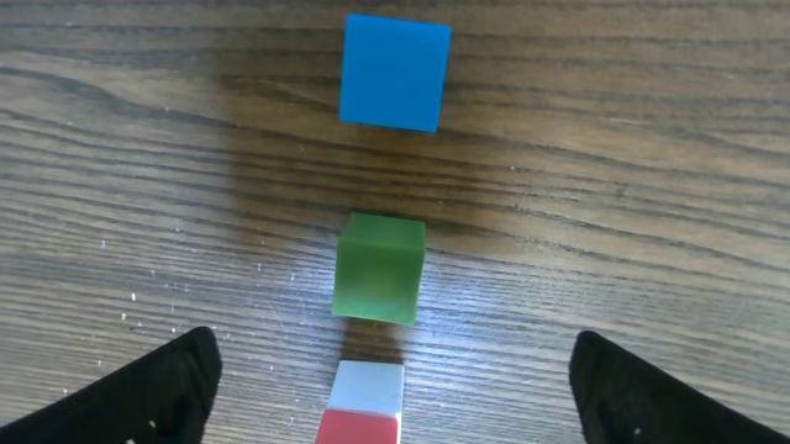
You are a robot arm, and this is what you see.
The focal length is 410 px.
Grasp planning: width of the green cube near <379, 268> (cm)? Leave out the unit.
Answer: 2.5
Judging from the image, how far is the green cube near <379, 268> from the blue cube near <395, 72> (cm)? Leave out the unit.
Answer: 5.5
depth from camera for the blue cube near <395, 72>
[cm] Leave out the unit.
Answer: 10.1
